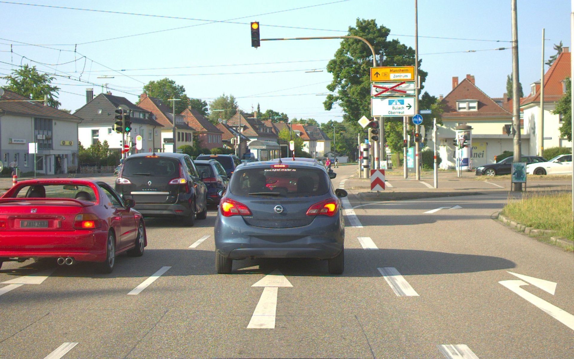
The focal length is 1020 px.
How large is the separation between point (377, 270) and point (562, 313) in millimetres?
4160

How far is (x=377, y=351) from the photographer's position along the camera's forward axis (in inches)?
321

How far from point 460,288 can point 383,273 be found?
1610mm

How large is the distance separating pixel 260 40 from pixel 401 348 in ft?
127

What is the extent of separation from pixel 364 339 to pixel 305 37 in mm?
38559

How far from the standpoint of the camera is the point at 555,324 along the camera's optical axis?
9.46 metres

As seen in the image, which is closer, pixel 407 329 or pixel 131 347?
pixel 131 347

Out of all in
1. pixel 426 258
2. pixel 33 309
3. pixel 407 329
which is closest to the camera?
pixel 407 329

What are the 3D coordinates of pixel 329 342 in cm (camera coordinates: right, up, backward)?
(36, -137, -850)

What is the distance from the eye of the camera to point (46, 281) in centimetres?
1233

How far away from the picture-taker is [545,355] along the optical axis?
8.07 meters

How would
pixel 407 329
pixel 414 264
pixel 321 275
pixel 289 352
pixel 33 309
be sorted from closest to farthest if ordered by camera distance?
1. pixel 289 352
2. pixel 407 329
3. pixel 33 309
4. pixel 321 275
5. pixel 414 264

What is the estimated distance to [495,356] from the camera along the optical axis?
791 cm

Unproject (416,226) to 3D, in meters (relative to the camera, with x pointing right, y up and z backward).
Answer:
(2.95, -1.11, -22.97)

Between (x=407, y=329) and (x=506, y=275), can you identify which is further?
(x=506, y=275)

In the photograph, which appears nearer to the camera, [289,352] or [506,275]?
[289,352]

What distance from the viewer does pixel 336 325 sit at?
30.7ft

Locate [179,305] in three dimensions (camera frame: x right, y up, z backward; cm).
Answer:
(-109, -133, -1059)

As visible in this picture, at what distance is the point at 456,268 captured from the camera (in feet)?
47.1

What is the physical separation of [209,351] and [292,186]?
517cm

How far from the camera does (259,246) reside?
1278 centimetres

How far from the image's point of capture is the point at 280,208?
1285cm

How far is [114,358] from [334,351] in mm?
1735
